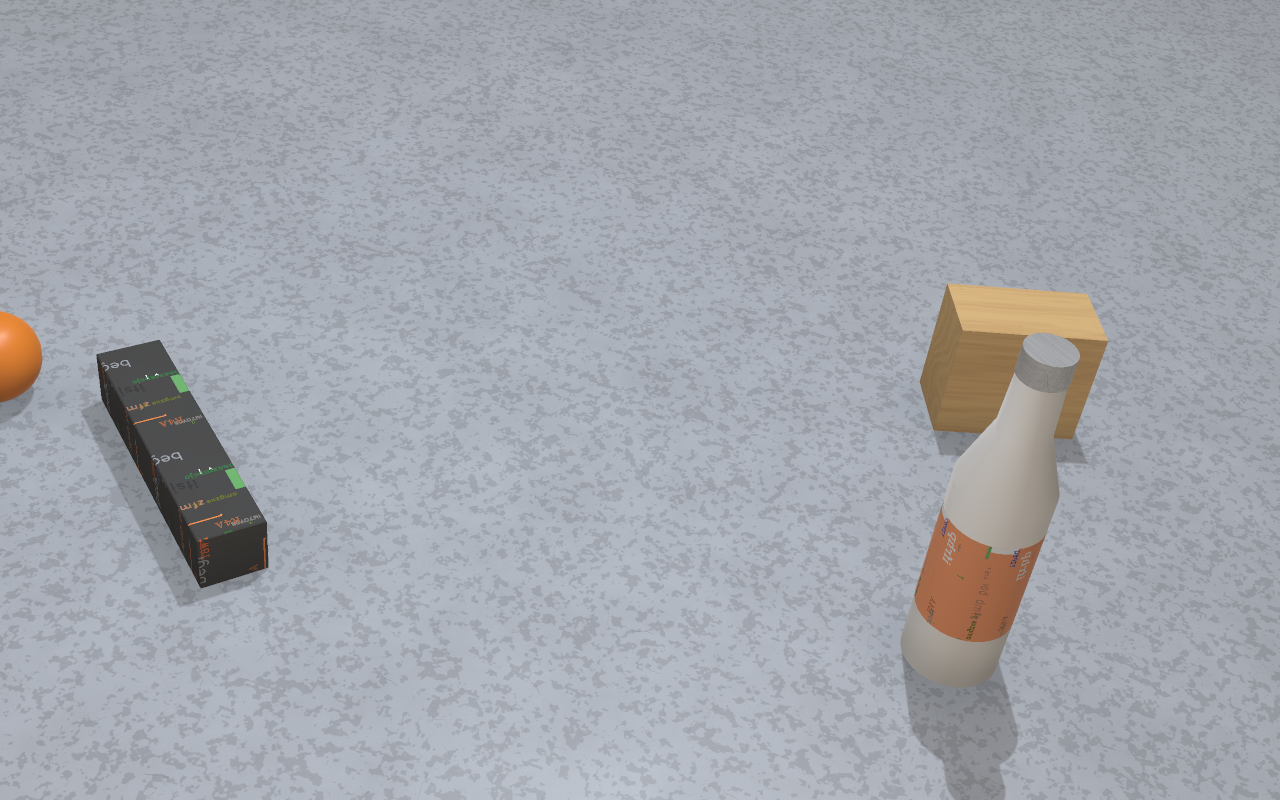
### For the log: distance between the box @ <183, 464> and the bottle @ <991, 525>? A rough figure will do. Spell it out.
Four hundred eighty-two millimetres

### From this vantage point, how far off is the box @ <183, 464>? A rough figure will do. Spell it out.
Nine hundred seventy millimetres

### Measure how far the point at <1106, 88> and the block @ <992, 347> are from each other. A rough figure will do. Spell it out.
Six hundred thirty-seven millimetres

